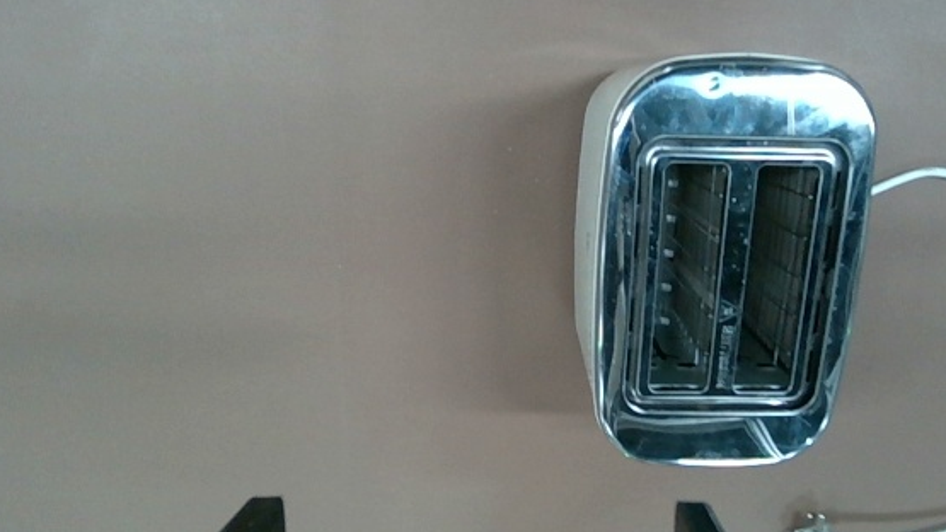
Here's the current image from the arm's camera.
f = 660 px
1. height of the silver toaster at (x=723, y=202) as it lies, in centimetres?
18.2
